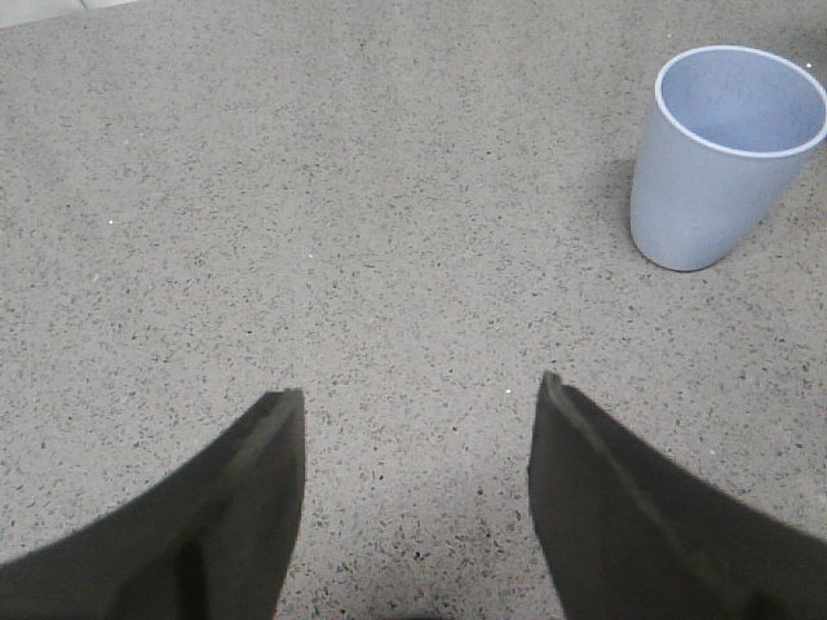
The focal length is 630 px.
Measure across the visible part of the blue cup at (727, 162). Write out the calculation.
Real size ≈ 11.7 cm
Endpoints: (700, 269), (756, 49)
Apparent size = √((756 - 700)² + (269 - 49)²) = 227 px
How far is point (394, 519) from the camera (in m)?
0.298
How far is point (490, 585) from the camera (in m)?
0.280
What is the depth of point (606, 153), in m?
0.427
